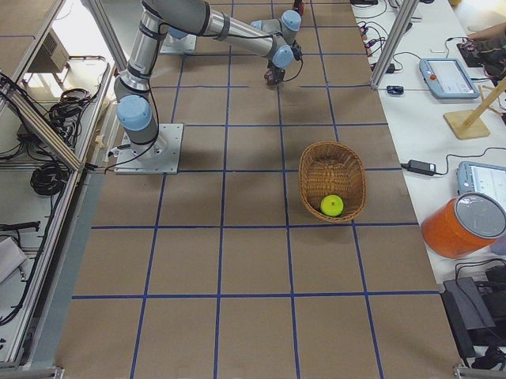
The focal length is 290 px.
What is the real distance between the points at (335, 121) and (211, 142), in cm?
56.1
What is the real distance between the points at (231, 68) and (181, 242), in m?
0.932
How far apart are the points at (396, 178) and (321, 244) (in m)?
0.422
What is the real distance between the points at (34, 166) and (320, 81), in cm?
192.0
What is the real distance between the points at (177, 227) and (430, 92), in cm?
139.4
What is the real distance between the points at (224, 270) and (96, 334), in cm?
42.8
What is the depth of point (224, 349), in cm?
87.1
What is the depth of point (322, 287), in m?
0.956
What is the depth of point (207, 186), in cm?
114.9
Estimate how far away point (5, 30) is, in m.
1.605
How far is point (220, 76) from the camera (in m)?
1.459
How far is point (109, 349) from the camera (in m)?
0.873
